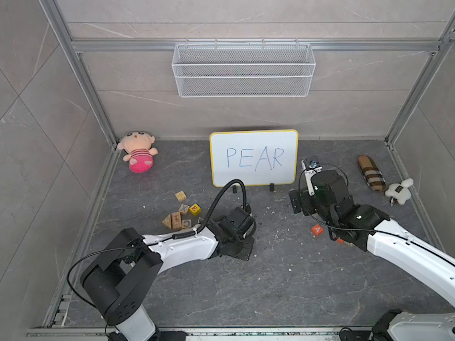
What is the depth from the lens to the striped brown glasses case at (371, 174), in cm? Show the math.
Opposite edges: (360, 155), (382, 192)
Real span ~ 16.7 cm
Apparent span = sqrt((382 - 360)**2 + (192 - 155)**2) = 43 px
Focal length ~ 290 px
Distance = focal length * real span / apparent span = 290 * 16.7 / 43 = 112.6 cm
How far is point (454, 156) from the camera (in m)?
0.94
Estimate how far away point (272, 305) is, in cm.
82.3
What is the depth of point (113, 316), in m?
0.44
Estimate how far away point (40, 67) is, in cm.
82.0
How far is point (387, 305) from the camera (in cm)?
82.2
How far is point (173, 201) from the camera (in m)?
1.04
